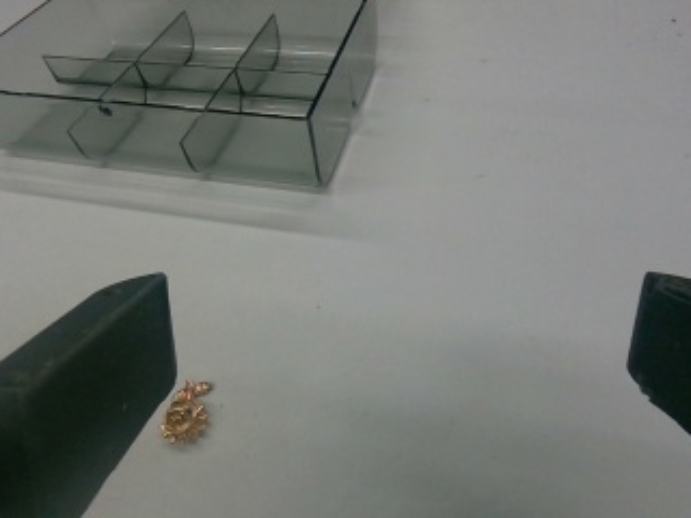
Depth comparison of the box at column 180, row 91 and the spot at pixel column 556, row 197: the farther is the box at column 180, row 91.
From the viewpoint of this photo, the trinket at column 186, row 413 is 15.3 centimeters away.
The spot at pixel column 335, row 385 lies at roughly 15.6 centimeters from the camera.
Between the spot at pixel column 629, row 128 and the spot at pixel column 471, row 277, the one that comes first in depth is the spot at pixel column 471, row 277.
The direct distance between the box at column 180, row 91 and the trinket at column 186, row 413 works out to 19.0 centimeters.
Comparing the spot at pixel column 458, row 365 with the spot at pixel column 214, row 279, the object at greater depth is the spot at pixel column 214, row 279.
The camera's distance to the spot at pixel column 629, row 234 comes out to 18.4 centimeters.
